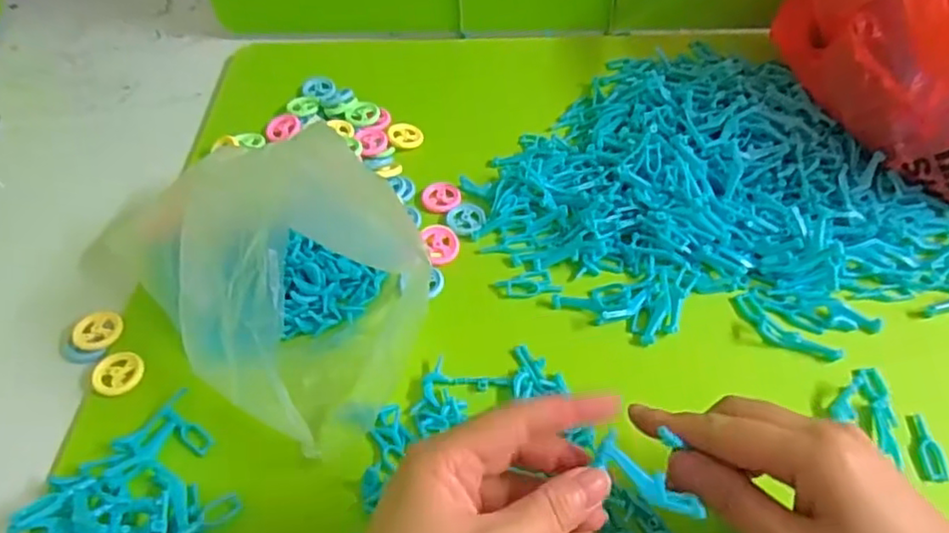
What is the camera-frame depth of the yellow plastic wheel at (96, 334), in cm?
41.7
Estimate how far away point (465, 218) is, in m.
0.475
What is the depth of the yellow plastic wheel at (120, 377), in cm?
39.6
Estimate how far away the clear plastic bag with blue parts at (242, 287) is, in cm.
37.4
